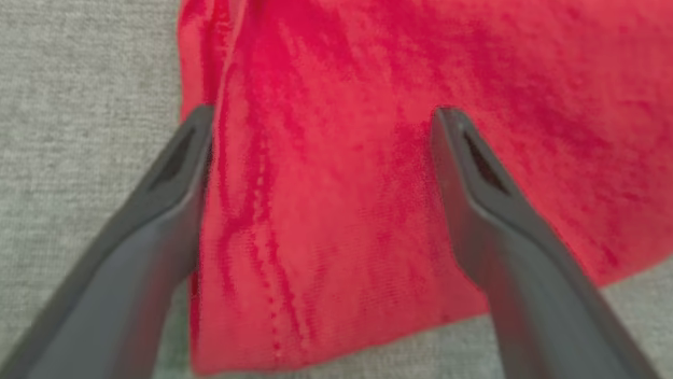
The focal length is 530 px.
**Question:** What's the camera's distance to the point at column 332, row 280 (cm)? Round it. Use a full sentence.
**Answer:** Seen from the camera, the point at column 332, row 280 lies at a depth of 10cm.

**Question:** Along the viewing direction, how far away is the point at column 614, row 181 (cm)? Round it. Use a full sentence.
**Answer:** The camera is separated from the point at column 614, row 181 by 11cm.

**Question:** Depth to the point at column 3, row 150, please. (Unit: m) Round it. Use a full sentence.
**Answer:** Measured from the camera, the point at column 3, row 150 is 0.10m away.

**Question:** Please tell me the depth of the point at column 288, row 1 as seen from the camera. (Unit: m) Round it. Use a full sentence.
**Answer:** The estimated depth of the point at column 288, row 1 from the camera is 0.11m.

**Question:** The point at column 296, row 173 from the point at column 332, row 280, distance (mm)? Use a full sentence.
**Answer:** The estimated distance from the point at column 332, row 280 to the point at column 296, row 173 is 21mm.

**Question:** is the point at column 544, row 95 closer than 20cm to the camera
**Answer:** yes

